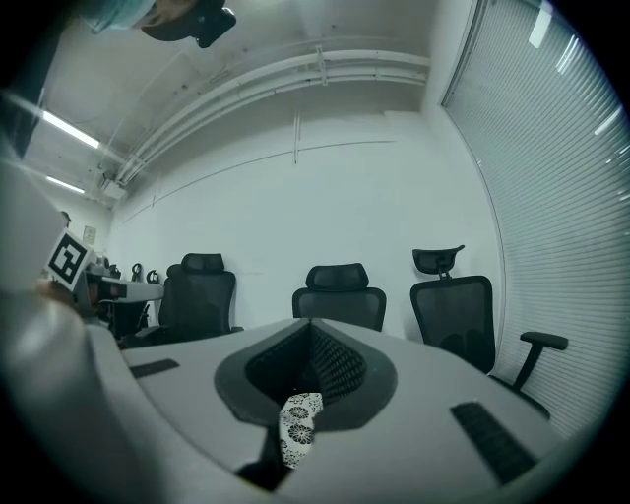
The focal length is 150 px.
How far is it from the spot at pixel column 235, row 158 over to the spot at pixel column 295, row 210?
A) 96.8cm
B) 60.4cm
C) 37.7cm
Answer: A
Depth check: is the spot at pixel column 235, row 158 in front of the spot at pixel column 278, row 237 from the camera's point of view?
A) No
B) Yes
Answer: A
Is it the spot at pixel column 446, row 204 or the spot at pixel column 265, row 120 that's closer to the camera?
A) the spot at pixel column 446, row 204
B) the spot at pixel column 265, row 120
Answer: A
Find the distance between the spot at pixel column 269, row 183 and the camera.
A) 237.1cm
B) 57.5cm
C) 116.8cm
D) 481.6cm
Answer: C
Quick one: depth of the spot at pixel column 256, row 293?
A) 148.3cm
B) 104.2cm
Answer: B
Measure the spot at pixel column 278, row 237 to the spot at pixel column 446, row 204, straight line.
A) 129.1cm
B) 599.2cm
C) 278.1cm
Answer: A
Determine whether the spot at pixel column 295, row 210 is positioned at a distance of less than 50cm from the camera.
A) No
B) Yes
Answer: A
